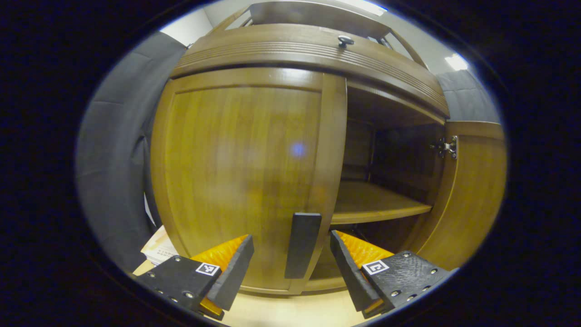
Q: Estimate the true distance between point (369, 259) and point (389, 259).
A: 1.6 cm
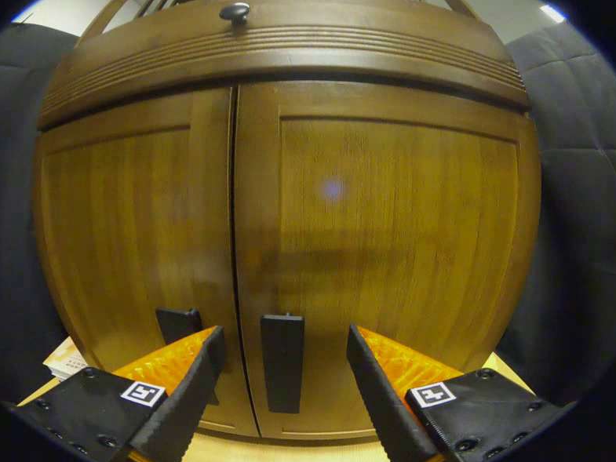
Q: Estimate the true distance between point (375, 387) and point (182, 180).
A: 18.7 cm
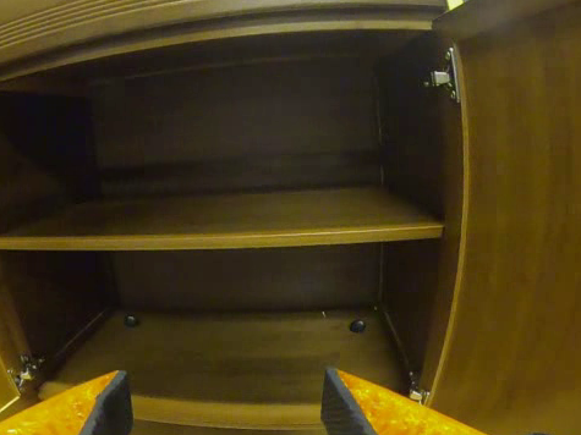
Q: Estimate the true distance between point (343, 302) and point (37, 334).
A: 59.1 cm
